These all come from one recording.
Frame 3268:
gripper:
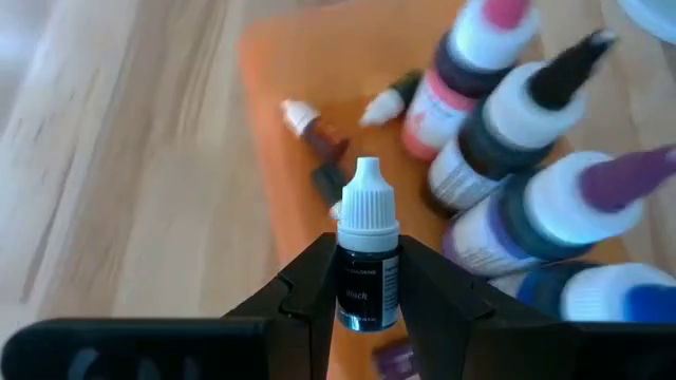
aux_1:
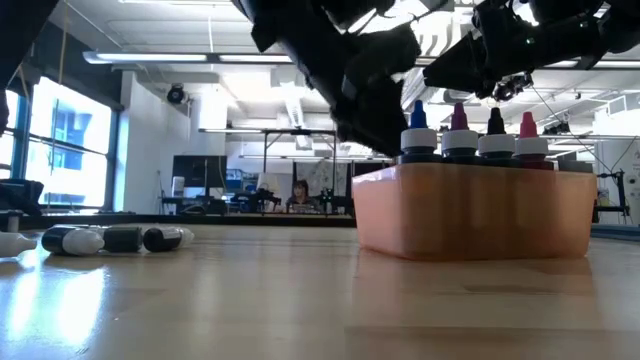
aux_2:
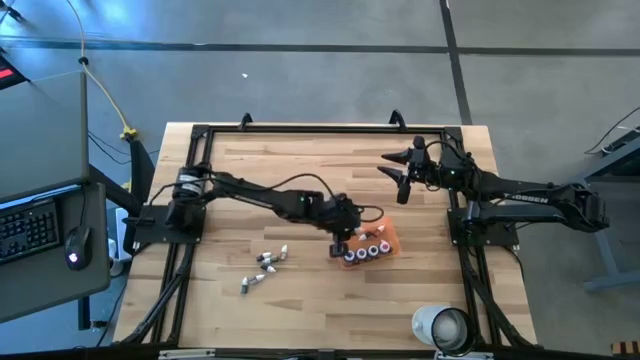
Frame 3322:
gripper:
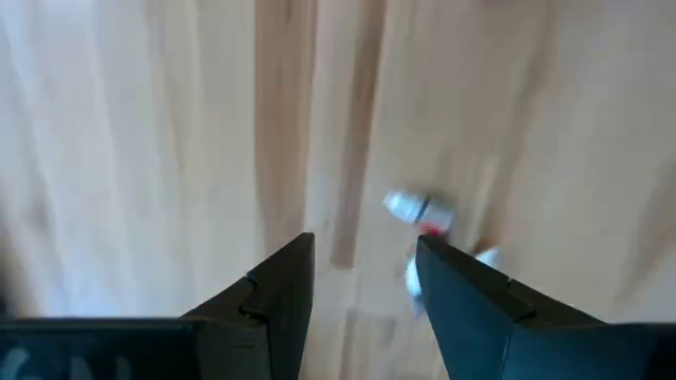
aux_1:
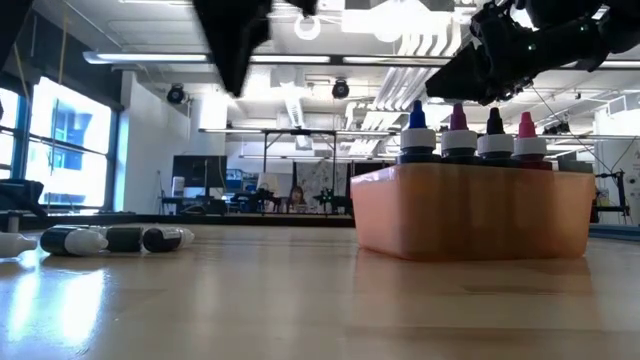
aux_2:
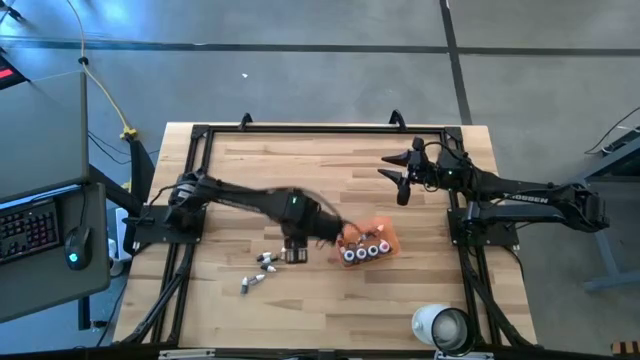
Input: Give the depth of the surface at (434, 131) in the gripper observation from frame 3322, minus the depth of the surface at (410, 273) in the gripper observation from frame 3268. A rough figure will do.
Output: 14 centimetres
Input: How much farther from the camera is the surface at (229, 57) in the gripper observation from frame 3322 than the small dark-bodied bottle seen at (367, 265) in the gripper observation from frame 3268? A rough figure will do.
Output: 15 centimetres
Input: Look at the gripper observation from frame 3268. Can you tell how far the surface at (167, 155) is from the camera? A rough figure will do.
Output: about 21 centimetres
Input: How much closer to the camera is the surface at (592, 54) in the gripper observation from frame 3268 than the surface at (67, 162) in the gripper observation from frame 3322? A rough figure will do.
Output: 21 centimetres
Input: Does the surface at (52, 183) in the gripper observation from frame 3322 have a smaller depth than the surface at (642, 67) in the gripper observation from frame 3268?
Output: no
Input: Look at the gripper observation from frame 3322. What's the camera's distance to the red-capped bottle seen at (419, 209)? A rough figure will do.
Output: about 24 centimetres
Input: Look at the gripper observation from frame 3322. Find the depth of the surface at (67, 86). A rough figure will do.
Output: about 28 centimetres
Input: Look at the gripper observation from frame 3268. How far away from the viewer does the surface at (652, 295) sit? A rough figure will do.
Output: about 9 centimetres
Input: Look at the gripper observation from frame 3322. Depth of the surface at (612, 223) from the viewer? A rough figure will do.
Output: about 22 centimetres
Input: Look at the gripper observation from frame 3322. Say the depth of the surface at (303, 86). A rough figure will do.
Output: about 24 centimetres
